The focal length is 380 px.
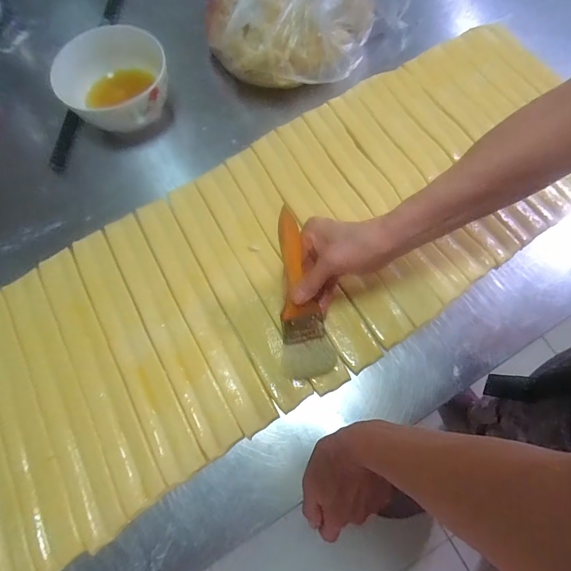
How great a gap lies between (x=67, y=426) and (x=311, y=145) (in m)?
0.46

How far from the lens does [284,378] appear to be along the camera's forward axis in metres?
0.43

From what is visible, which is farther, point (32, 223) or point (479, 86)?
point (479, 86)

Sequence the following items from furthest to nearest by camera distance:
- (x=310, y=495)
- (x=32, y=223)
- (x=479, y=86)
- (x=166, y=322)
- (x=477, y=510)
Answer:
(x=479, y=86), (x=32, y=223), (x=166, y=322), (x=310, y=495), (x=477, y=510)

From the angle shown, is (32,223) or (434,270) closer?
(434,270)

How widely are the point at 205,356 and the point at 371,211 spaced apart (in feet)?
0.91

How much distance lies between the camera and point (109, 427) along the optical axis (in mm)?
416

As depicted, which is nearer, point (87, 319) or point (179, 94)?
point (87, 319)

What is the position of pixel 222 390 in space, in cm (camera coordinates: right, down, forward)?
(-7.0, 11.6, 42.3)

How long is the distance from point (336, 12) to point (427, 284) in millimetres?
381

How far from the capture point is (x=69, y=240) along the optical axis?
0.52 m

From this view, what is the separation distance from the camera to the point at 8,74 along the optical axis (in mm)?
633

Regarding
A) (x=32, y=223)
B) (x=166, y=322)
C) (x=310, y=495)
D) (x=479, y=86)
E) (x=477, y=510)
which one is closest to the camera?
(x=477, y=510)

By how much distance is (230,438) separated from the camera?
40.4 cm

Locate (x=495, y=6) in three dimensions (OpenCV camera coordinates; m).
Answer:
(0.354, -0.472, 0.645)

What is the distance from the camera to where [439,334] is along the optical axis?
438mm

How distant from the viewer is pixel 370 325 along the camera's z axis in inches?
17.38

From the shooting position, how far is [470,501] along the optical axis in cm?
22.2

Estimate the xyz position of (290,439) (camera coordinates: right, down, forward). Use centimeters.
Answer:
(0.5, 16.3, 40.5)

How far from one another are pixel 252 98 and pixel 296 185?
0.18m

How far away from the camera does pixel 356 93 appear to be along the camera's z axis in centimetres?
56.1

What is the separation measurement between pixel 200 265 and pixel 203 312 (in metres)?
0.06

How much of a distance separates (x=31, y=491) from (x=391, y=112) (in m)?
0.64
